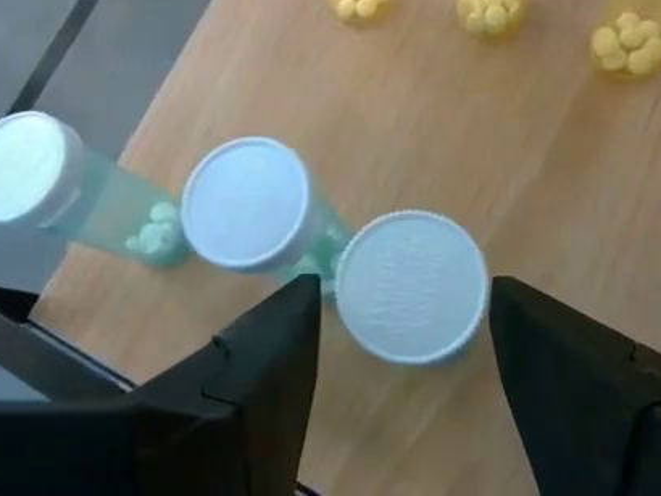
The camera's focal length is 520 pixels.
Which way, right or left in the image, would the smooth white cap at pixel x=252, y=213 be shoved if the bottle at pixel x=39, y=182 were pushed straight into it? right
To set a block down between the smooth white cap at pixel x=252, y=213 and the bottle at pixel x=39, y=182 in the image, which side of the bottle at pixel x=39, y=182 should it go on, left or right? right
